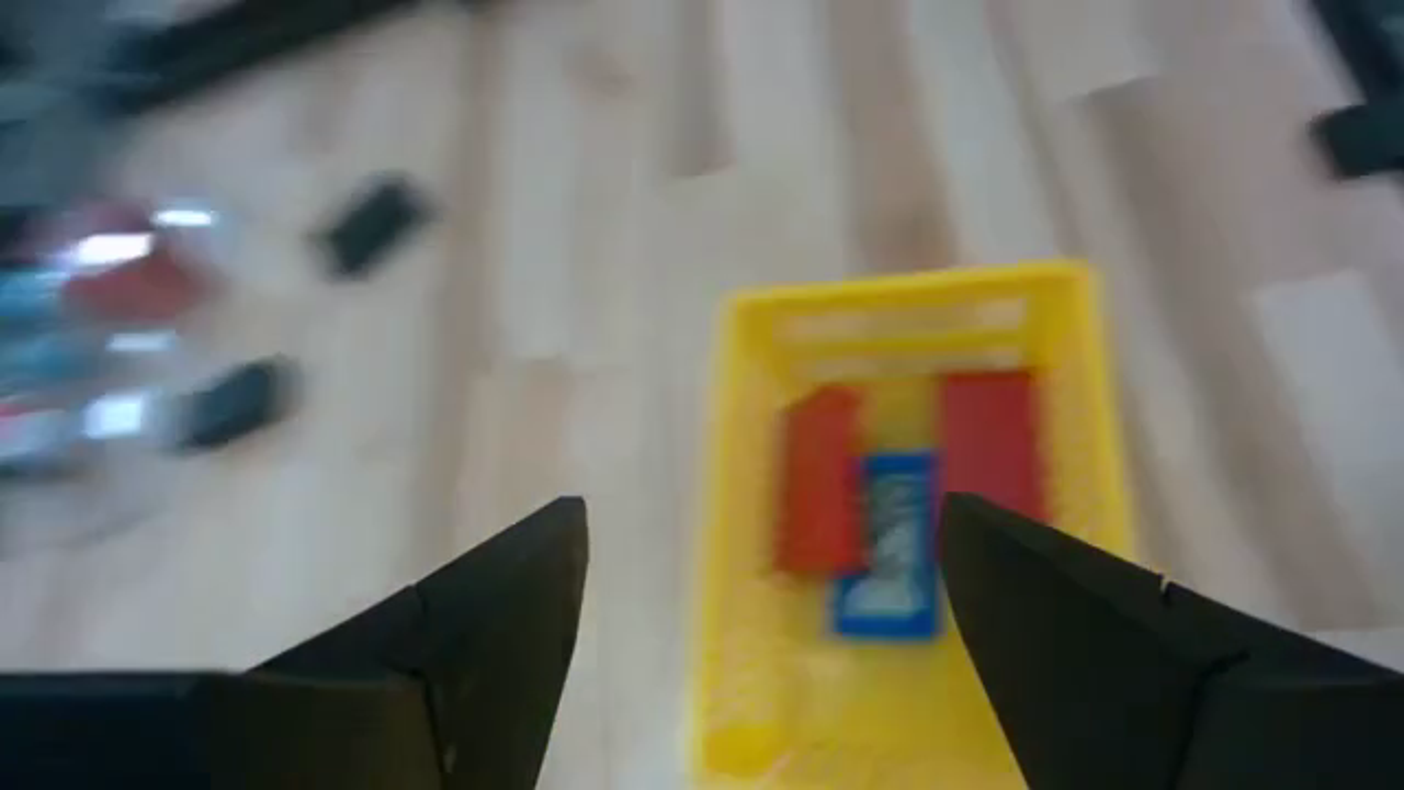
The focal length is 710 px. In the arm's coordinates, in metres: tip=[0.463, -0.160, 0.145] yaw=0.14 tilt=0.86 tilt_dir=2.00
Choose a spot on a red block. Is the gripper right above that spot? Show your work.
Red block: pixel (821, 547)
Spot straight below the gripper: (876, 642)
Error right in the image ~ -0.012 m
Error up in the image ~ 0.026 m
Image right, in the arm's axes = (cos(yaw), sin(yaw)) = (cos(0.14), sin(0.14)) = (0.990, 0.140)
Image up, in the arm's axes = (-sin(yaw), cos(yaw)) = (-0.140, 0.990)
Move = error right * image right + error up * image up = -0.012 * (0.990, 0.140) + 0.026 * (-0.140, 0.990) = (-0.016, 0.024) m
New position = tip + move = (0.463, -0.160) + (-0.016, 0.024) = (0.447, -0.136) m
Length of the move = sqrt((-0.016)**2 + 0.024**2) = 0.029 m
Lined up (within 0.02 m)? 0.029 >= 0.02, so no
